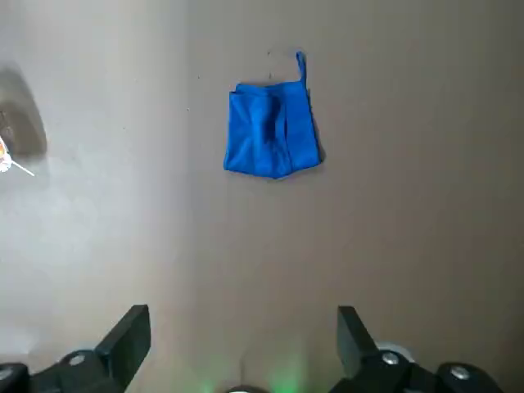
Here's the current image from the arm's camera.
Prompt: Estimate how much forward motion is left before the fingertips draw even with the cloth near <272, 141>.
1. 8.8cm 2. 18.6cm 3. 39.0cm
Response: 3.

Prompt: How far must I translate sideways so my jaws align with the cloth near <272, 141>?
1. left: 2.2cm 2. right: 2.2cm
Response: 2.

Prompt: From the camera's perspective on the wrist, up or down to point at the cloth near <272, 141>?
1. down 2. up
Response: 2.

